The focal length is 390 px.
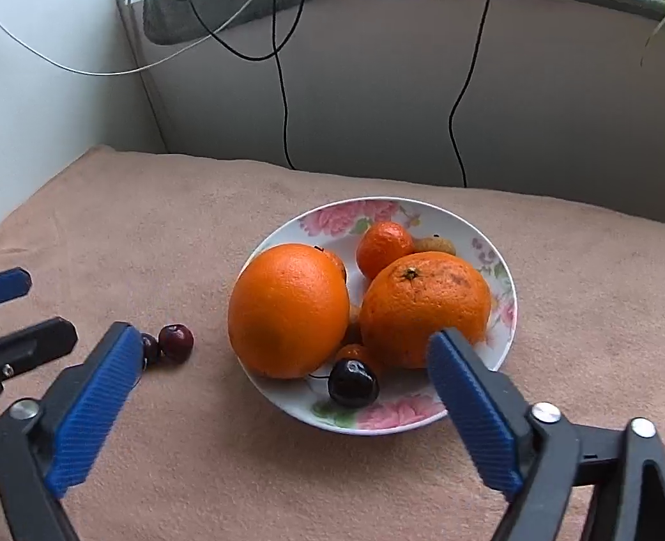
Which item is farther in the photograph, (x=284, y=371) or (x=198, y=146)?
(x=198, y=146)

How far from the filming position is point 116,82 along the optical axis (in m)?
0.49

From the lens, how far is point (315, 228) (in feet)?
0.96

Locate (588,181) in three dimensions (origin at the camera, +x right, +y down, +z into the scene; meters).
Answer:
(0.336, -0.101, 0.423)

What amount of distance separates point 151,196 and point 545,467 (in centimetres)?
41.7

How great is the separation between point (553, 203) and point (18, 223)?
0.60 meters

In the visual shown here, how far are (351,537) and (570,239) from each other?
0.27 m

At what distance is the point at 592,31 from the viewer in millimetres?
297

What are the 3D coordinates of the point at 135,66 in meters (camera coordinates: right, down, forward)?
(-0.317, -0.330, 0.518)

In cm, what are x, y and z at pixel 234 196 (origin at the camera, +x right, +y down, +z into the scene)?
(-9.5, -7.2, 36.8)

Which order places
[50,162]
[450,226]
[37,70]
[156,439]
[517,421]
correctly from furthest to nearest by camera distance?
[50,162] > [37,70] > [450,226] > [156,439] > [517,421]

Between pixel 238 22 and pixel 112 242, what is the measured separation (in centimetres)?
31.5

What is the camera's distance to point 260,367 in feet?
0.63

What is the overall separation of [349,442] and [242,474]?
62mm

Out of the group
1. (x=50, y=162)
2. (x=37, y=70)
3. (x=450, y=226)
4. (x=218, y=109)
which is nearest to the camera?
(x=450, y=226)

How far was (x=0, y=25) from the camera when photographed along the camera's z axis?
273mm

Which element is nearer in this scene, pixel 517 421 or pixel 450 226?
pixel 517 421

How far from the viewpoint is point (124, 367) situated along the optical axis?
0.09 m

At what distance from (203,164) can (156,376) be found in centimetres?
26.1

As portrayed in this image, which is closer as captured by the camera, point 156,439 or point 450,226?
point 156,439

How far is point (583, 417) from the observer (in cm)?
19.3

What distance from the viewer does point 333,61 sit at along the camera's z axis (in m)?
0.42

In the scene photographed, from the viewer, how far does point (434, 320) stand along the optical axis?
18.7cm
